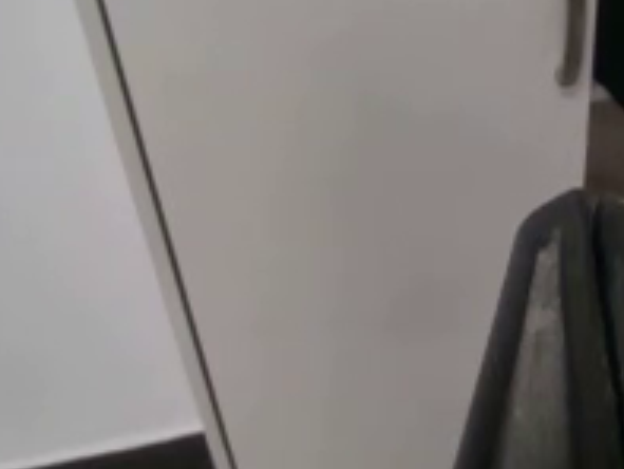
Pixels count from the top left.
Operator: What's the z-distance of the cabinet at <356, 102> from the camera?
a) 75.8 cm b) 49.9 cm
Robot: b) 49.9 cm
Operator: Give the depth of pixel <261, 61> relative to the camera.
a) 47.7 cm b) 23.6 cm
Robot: a) 47.7 cm
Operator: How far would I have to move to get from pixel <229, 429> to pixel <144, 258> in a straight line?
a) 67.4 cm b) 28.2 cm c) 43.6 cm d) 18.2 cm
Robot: b) 28.2 cm
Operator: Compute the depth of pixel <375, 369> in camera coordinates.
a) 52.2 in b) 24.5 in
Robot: b) 24.5 in
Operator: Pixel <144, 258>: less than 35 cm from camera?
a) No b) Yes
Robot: a) No
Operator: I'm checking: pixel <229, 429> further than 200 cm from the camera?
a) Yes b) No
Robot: b) No
